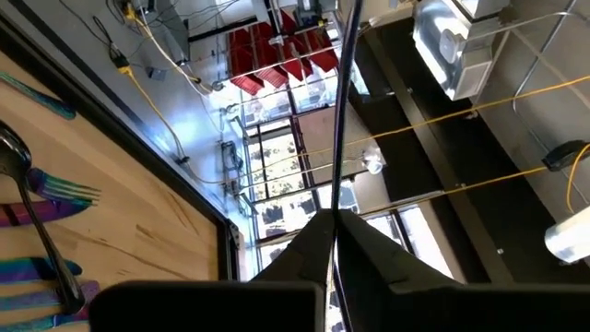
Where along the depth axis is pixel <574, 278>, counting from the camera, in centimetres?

246.4

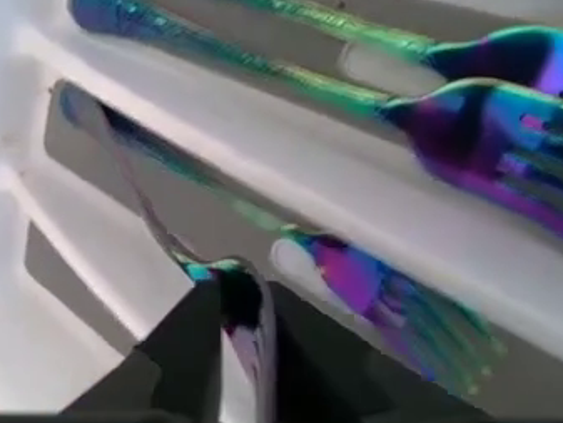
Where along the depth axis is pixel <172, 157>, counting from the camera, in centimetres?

18.5

